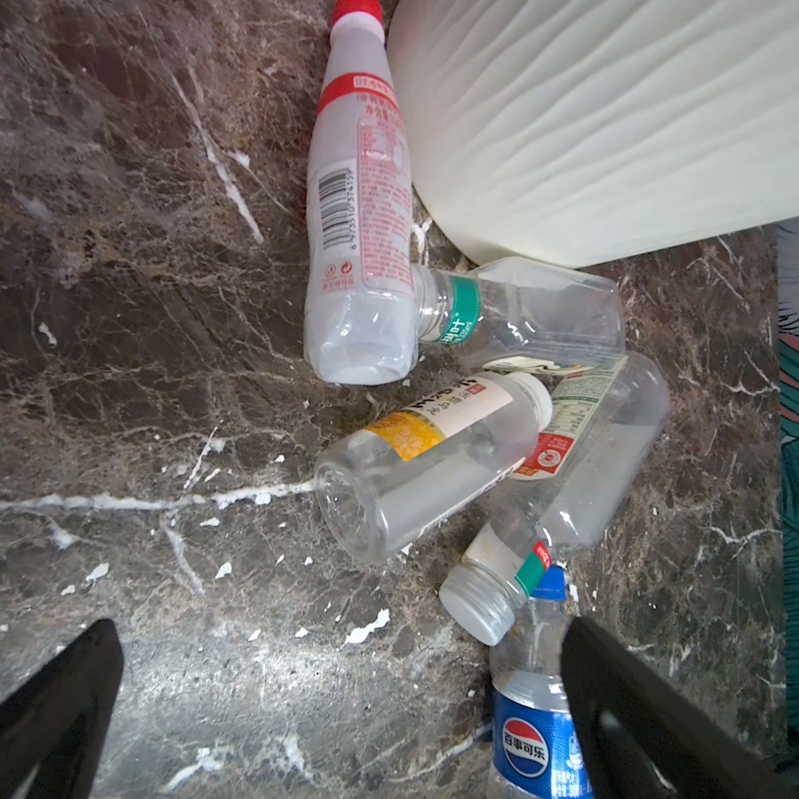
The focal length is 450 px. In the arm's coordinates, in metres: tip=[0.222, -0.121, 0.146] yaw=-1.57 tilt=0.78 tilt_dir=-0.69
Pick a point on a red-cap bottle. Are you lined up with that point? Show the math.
Red-cap bottle: pixel (357, 207)
Where the gripper would land if lowered vertically: (185, 533)
Error right in the image ≈ 0.059 m
Error up in the image ≈ 0.139 m
Image right, in the arm's axes = (cos(yaw), sin(yaw)) = (cos(-1.57), sin(-1.57)) = (0.001, -1.000)
Image up, in the arm's axes = (-sin(yaw), cos(yaw)) = (1.000, 0.001)
Move = error right * image right + error up * image up = 0.059 * (0.001, -1.000) + 0.139 * (1.000, 0.001) = (0.139, -0.059) m
Target = tip + move = (0.222, -0.121) + (0.139, -0.059) = (0.361, -0.180) m
Distance to move = sqrt(0.139^2 + (-0.059)^2) = 0.151 m
Lined up (within 0.02 m)? 0.151 >= 0.02, so no
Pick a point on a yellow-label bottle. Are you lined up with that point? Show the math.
Yellow-label bottle: pixel (424, 457)
Where the gripper would land if lowered vertically: (185, 533)
Error right in the image ≈ 0.095 m
Error up in the image ≈ 0.032 m
Image right, in the arm's axes = (cos(yaw), sin(yaw)) = (cos(-1.57), sin(-1.57)) = (0.001, -1.000)
Image up, in the arm's axes = (-sin(yaw), cos(yaw)) = (1.000, 0.001)
Move = error right * image right + error up * image up = 0.095 * (0.001, -1.000) + 0.032 * (1.000, 0.001) = (0.032, -0.095) m
Target = tip + move = (0.222, -0.121) + (0.032, -0.095) = (0.254, -0.216) m
Distance to move = sqrt(0.032^2 + (-0.095)^2) = 0.100 m
Lined up (within 0.02 m)? 0.100 >= 0.02, so no
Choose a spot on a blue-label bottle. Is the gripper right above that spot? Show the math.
Blue-label bottle: pixel (534, 726)
Where the gripper would land if lowered vertically: (185, 533)
Error right in the image ≈ 0.185 m
Error up in the image ≈ -0.113 m
Image right, in the arm's axes = (cos(yaw), sin(yaw)) = (cos(-1.57), sin(-1.57)) = (0.001, -1.000)
Image up, in the arm's axes = (-sin(yaw), cos(yaw)) = (1.000, 0.001)
Move = error right * image right + error up * image up = 0.185 * (0.001, -1.000) + (-0.113) * (1.000, 0.001) = (-0.113, -0.185) m
Target = tip + move = (0.222, -0.121) + (-0.113, -0.185) = (0.109, -0.306) m
Distance to move = sqrt((-0.113)^2 + (-0.185)^2) = 0.217 m
Lined up (within 0.02 m)? 0.217 >= 0.02, so no
